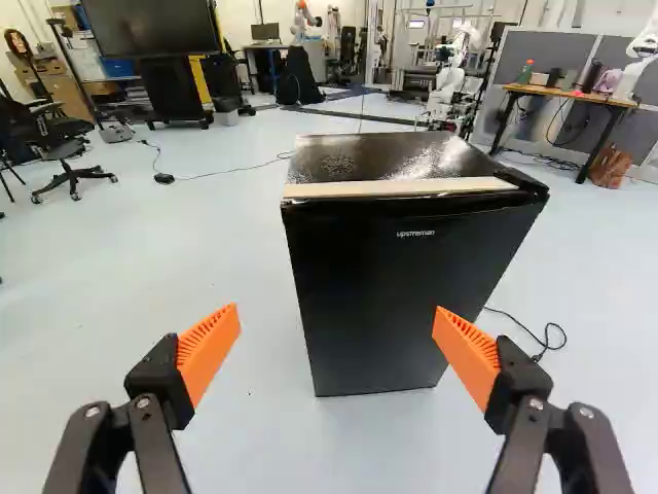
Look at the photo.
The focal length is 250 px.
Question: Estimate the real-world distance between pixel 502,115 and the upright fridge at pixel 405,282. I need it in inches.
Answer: 132.9 in

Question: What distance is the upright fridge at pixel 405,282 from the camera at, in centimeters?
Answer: 53.9 cm

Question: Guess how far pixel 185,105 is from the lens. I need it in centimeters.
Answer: 386.4 cm

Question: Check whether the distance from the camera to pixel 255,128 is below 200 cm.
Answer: No

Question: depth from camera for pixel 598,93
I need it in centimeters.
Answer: 214.8 cm

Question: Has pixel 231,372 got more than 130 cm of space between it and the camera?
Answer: No

